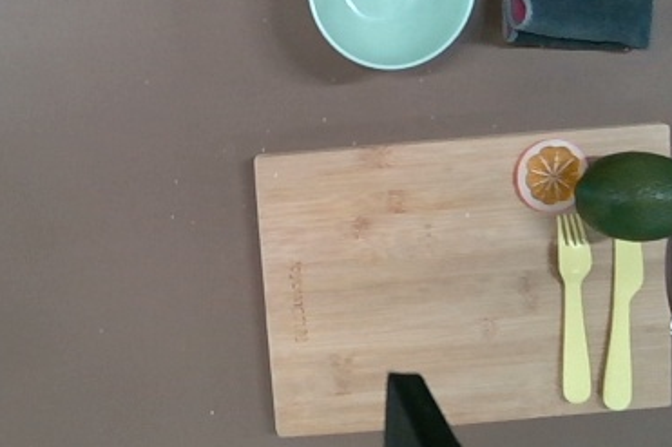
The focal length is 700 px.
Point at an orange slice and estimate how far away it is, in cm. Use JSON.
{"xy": [547, 172], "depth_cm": 54.7}
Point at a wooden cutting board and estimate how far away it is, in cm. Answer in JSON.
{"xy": [406, 259], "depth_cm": 56.2}
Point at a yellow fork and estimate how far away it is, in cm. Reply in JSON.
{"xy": [573, 232], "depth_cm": 55.1}
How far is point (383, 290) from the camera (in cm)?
56.5
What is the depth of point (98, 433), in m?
0.598
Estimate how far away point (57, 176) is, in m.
0.573
